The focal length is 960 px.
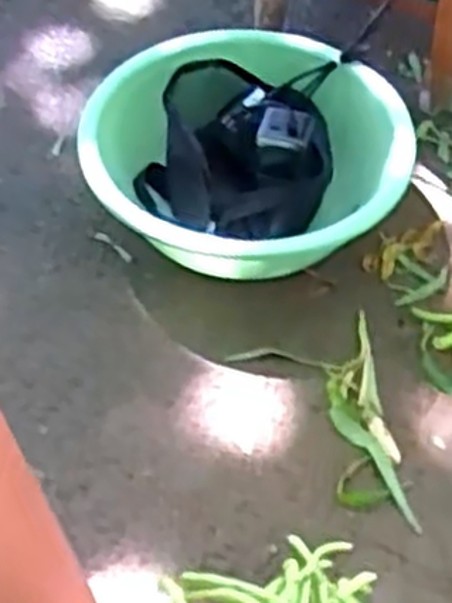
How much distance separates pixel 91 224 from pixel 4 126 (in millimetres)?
214

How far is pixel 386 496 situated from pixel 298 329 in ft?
0.670

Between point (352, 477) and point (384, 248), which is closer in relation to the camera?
point (352, 477)

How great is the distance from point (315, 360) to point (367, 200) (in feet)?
0.542

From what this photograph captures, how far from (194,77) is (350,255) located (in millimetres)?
281

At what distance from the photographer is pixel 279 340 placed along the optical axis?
3.280ft

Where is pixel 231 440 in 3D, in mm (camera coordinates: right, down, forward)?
(5, 125, 906)

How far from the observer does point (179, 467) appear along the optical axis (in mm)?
887

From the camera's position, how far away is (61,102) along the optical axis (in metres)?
1.187

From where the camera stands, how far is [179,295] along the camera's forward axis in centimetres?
102.8

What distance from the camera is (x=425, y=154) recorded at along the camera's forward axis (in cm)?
114.5

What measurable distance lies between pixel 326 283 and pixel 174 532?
0.305 metres

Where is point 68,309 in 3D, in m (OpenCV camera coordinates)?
(-0.165, 0.006, 1.021)

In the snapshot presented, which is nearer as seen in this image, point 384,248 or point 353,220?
point 353,220

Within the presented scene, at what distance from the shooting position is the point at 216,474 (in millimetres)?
884

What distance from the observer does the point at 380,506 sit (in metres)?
0.864

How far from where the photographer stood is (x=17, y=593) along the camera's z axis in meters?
0.412

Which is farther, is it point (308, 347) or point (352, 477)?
point (308, 347)

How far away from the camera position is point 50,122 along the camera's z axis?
1.172 m

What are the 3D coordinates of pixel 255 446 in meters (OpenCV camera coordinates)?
(0.027, 0.130, 0.905)

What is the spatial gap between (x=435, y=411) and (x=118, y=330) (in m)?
0.323
